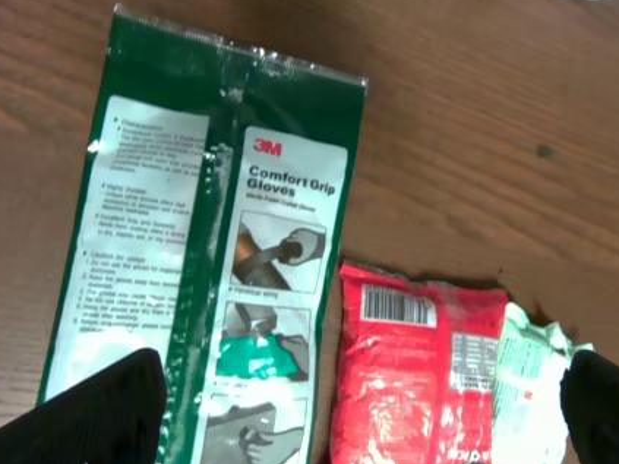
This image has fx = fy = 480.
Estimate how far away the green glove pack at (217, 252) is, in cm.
24.2
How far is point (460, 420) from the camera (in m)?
0.264
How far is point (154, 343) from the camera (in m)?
0.233
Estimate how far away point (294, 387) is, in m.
0.253
